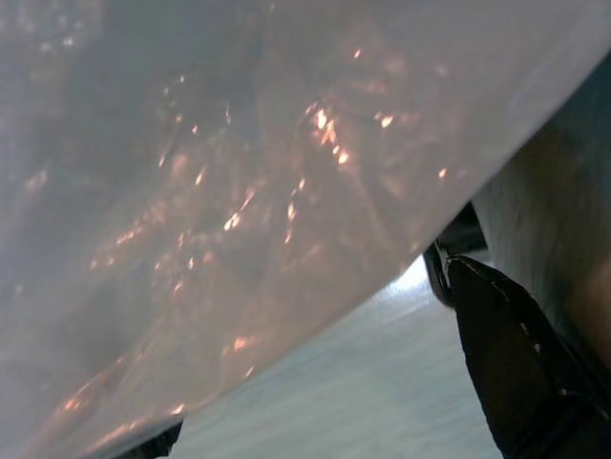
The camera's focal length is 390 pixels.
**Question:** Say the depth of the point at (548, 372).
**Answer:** Approx. 2.6 inches

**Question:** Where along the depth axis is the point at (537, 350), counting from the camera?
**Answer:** Approx. 2.7 inches

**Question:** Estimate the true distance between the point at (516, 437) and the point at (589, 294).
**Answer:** Approx. 1.5 inches

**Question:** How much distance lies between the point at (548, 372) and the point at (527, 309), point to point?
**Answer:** Approx. 0.5 inches

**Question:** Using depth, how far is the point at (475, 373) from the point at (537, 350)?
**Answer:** Approx. 0.8 inches

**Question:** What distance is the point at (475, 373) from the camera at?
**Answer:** Approx. 3.4 inches

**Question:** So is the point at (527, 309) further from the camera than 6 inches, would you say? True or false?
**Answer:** False

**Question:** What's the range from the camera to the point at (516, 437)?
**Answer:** Approx. 2.8 inches

